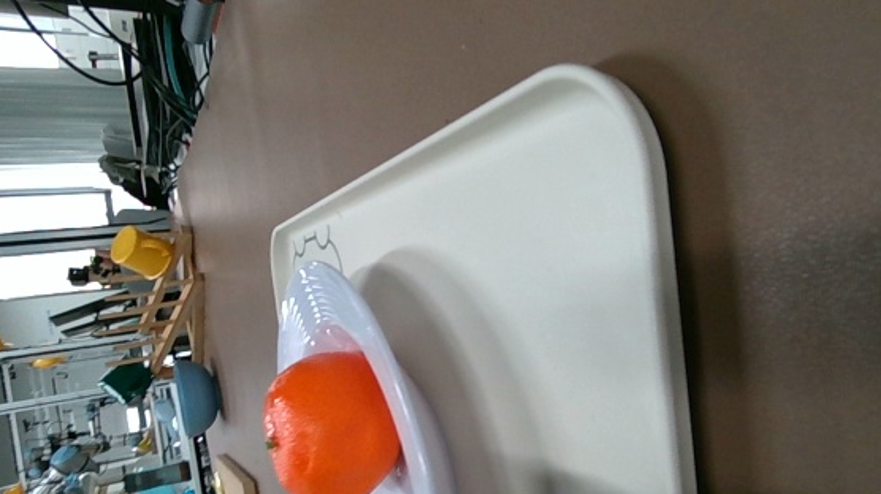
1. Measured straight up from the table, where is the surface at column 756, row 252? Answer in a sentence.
The surface at column 756, row 252 is 0.000 meters above the table.
